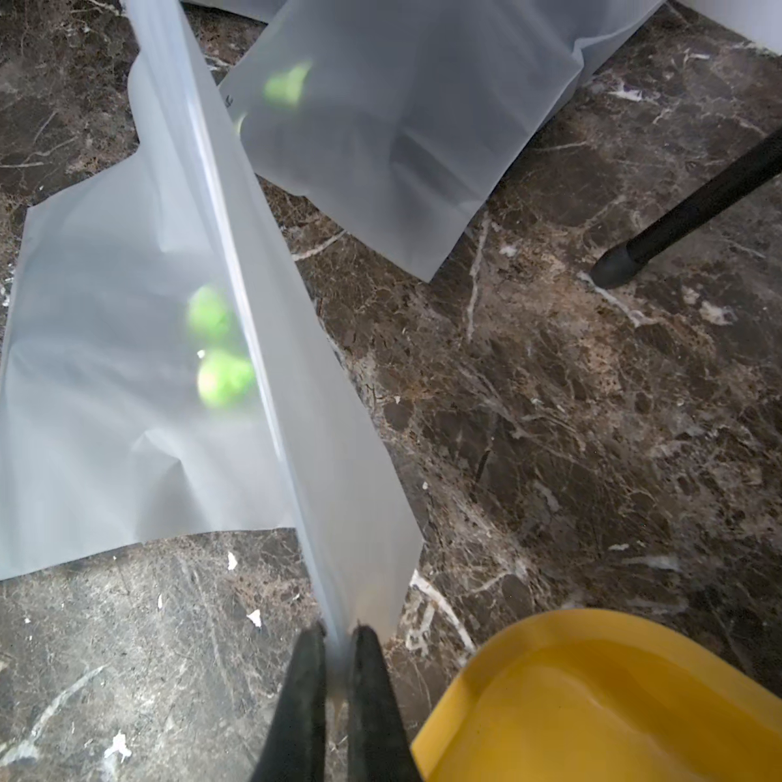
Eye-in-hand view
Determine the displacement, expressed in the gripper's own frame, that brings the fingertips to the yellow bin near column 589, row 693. Right 106 mm, down 91 mm, forward 49 mm
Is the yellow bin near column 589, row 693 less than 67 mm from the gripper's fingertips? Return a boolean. False
